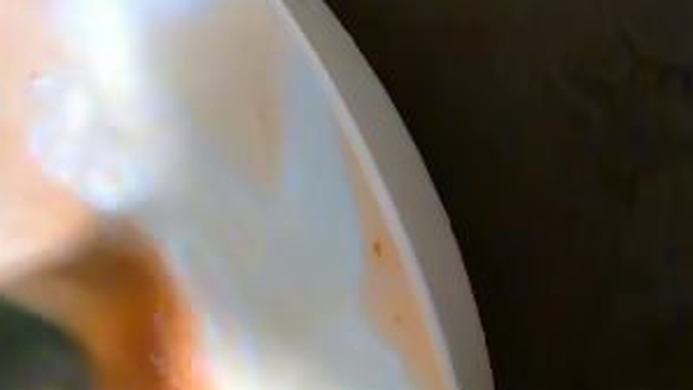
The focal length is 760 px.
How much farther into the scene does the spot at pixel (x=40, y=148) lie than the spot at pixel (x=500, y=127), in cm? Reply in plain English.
6.1 cm farther.
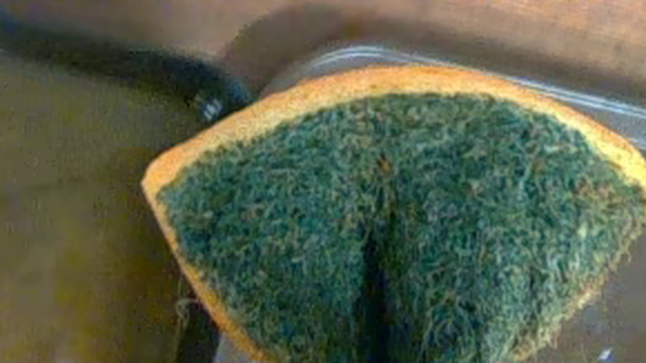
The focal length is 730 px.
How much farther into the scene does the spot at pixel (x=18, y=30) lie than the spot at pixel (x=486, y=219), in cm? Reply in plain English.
16.5 cm farther.
